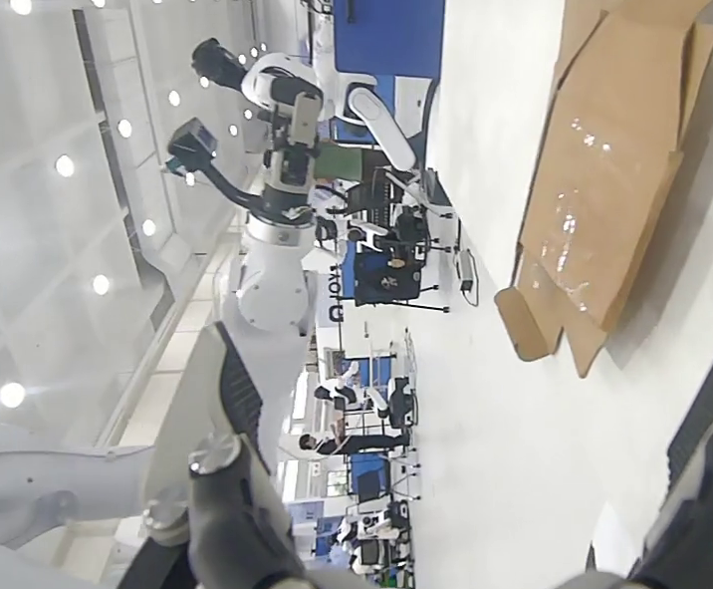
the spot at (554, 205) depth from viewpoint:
10.4in.
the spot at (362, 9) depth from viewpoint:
56.2in.
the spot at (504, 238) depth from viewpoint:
14.8in.
